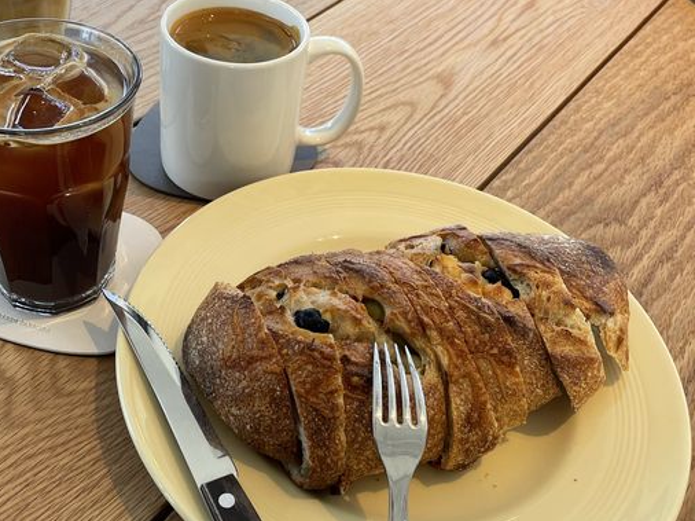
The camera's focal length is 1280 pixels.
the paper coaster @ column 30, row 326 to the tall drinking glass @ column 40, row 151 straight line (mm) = 92
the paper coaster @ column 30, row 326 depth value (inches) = 23.5
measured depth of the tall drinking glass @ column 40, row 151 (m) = 0.552
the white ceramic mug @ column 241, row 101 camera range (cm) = 63.5
